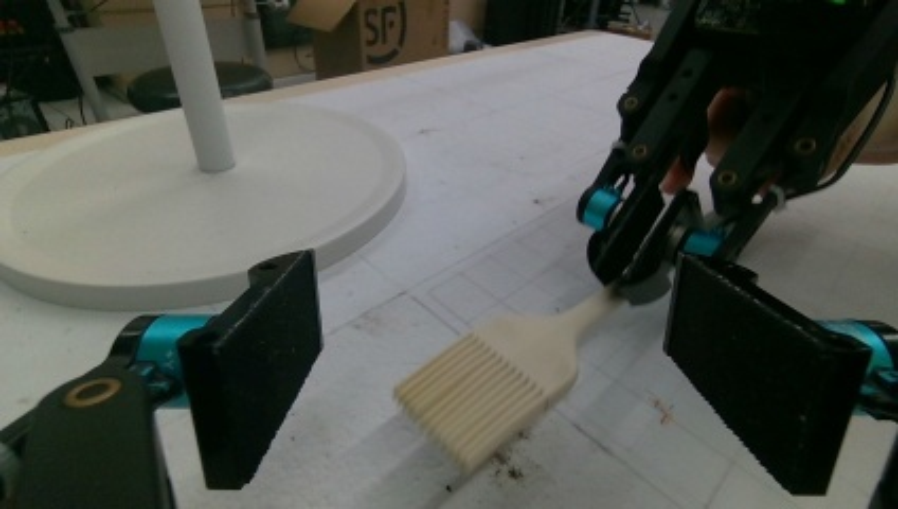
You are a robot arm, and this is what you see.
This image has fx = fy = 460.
Q: So which is further, the pale green spatula-like stick or the box at pixel (371, 34)? Reply in plain English.
A: The box is the farther one.
Q: I'd like to know the width of the pale green spatula-like stick. In meters, please. Reply in plain English.
A: I'd estimate 0.028 meters.
